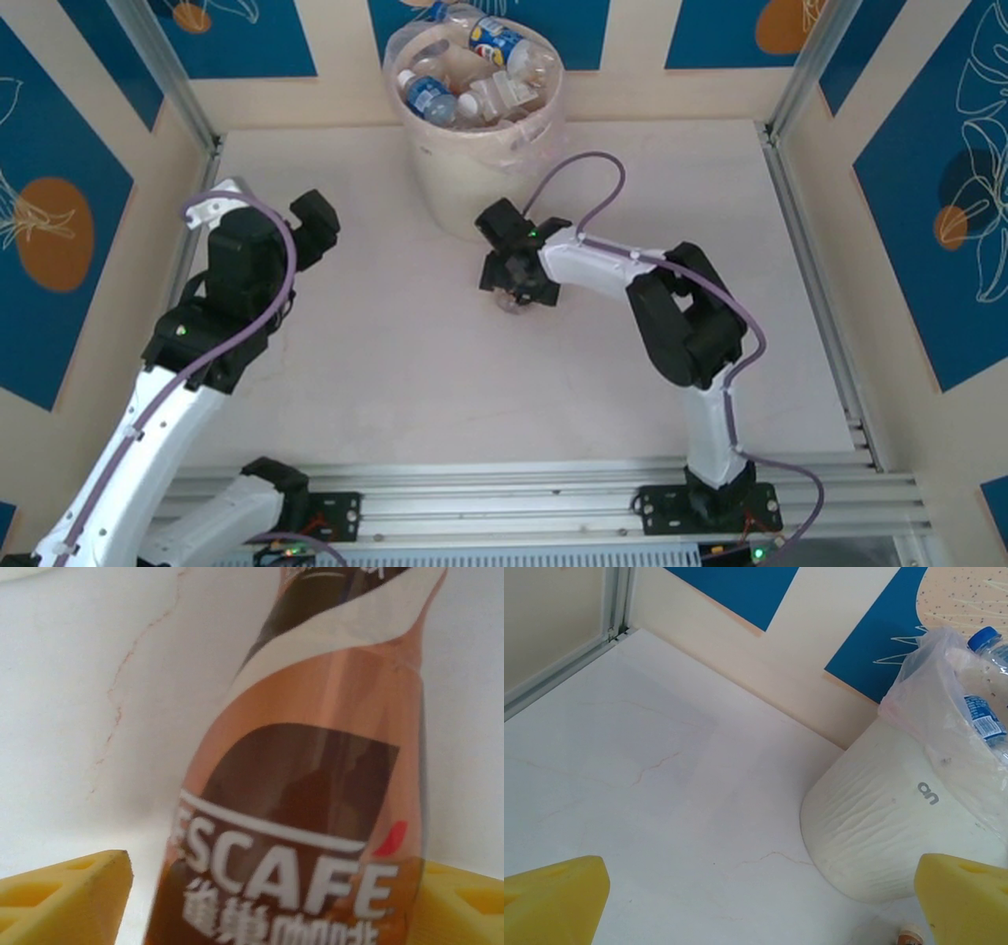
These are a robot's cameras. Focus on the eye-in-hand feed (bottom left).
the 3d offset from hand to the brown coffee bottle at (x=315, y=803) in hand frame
right 1cm, up 4cm and back 2cm
